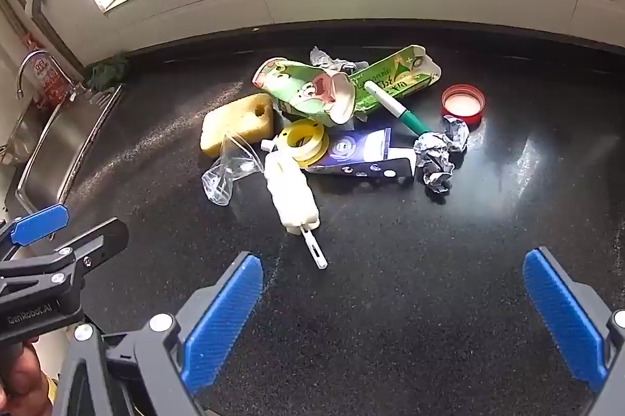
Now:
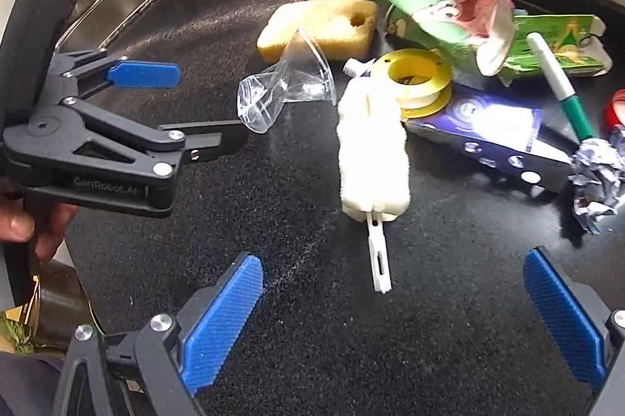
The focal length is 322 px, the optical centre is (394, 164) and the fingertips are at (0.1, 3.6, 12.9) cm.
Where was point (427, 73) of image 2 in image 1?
[310, 134]
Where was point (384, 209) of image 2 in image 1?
[307, 221]
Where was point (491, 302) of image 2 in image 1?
[390, 254]
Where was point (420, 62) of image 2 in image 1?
[304, 128]
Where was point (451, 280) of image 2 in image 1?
[362, 250]
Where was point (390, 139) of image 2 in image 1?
[296, 183]
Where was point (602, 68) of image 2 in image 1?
[431, 78]
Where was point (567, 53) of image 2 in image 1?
[402, 79]
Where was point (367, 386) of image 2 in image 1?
[338, 329]
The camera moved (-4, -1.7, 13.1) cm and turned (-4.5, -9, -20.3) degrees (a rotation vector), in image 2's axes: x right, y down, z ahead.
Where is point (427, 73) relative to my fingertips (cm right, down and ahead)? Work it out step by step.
Same point in image 1: (310, 134)
Lens distortion: small
With the camera's turn undone = (310, 134) rotated by (4.5, 9, 20.3) degrees = (380, 91)
Disparity in x = 380 - 427 = -47 px
Pixels from centre = 380 - 394 = -14 px
Depth = (focal length * move right - pixels from centre * move ahead) / disparity = (322 * (-4) - (-14) * 13.1) / (-47) = (-1288 - (-183.4)) / (-47) = -1104.6 / (-47) = 23.5 cm
Right of the camera ≈ 2.5 cm
Down from the camera ≈ -6.9 cm
Offset = (right, down, depth) - fingertips = (2.5, -6.9, 23.5) - (0.1, 3.6, 12.9) = (2.4, -10.5, 10.6) cm
Is that point where the fingertips would close? no
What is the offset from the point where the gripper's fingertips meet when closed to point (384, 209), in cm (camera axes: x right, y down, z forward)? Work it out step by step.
Same point in image 1: (307, 221)
Lens distortion: small
With the camera's turn undone = (307, 221) rotated by (4.5, 9, 20.3) degrees = (350, 171)
Disparity in y = 171 - 209 = -38 px
Pixels from centre = 171 - 164 = 7 px
Depth = (focal length * move down - pixels from centre * move ahead) / disparity = (322 * (-1.7) - 7 * 13.1) / (-38) = (-547.4 - 91.7) / (-38) = -639.1 / (-38) = 16.8 cm
Right of the camera = (x - centre x) * depth / focal length = (384 - 394) * 16.8 / 322 = -0.5 cm
Down from the camera = (y - centre y) * depth / focal length = (209 - 164) * 16.8 / 322 = 2.3 cm
Offset = (right, down, depth) - fingertips = (-0.5, 2.3, 16.8) - (0.1, 3.6, 12.9) = (-0.6, -1.3, 3.9) cm
Is that point where the fingertips would close? no
